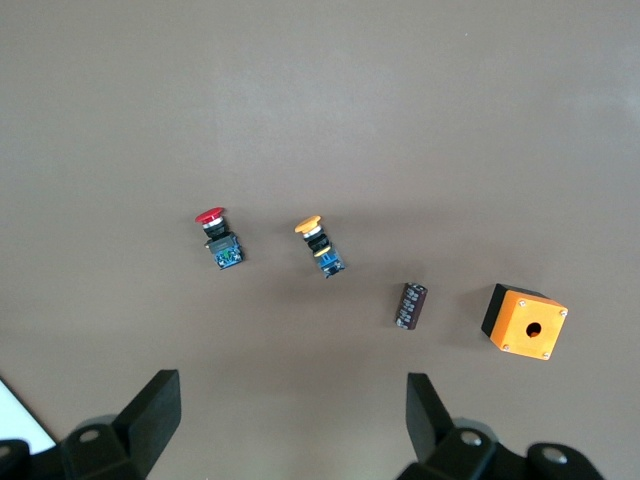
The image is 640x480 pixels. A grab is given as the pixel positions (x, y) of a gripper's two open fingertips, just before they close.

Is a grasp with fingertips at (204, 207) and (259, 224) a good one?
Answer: No

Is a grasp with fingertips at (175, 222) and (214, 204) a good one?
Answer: No

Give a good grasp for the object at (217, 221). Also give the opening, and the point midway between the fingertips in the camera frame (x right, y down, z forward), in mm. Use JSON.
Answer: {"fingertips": [[202, 245], [241, 228]], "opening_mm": 59, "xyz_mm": [-137, -6, 527]}

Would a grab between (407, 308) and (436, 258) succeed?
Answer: No

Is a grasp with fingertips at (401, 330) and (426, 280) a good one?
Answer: Yes

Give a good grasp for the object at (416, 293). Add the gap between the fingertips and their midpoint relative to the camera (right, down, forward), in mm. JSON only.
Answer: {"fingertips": [[393, 300], [424, 307]], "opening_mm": 47, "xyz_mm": [124, 89, 554]}

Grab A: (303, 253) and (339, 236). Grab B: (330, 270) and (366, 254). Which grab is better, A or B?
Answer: A

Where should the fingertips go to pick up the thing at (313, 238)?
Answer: [[305, 252], [337, 236]]

